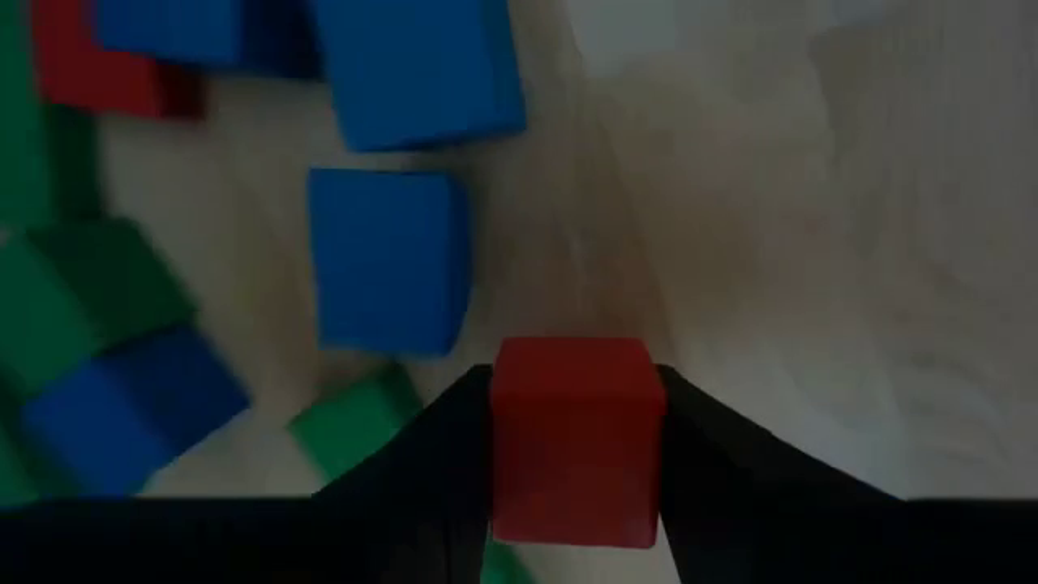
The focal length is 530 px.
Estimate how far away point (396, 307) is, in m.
0.11
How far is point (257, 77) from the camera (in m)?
0.12
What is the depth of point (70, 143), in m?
0.13
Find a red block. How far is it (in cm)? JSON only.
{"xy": [578, 437], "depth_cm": 8.5}
